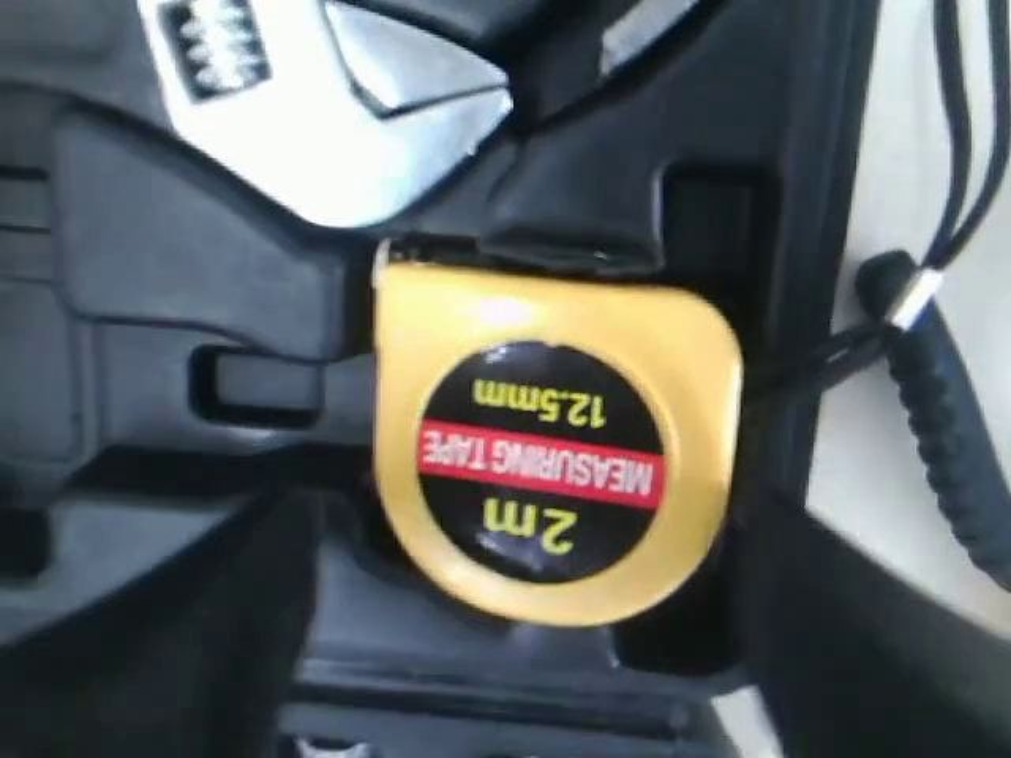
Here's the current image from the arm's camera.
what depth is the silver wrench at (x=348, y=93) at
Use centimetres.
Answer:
12.3 centimetres
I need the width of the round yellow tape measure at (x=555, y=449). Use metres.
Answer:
0.058 metres
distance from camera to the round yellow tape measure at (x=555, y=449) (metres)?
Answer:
0.127 metres
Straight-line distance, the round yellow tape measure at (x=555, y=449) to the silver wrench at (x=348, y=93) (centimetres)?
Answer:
6.5 centimetres
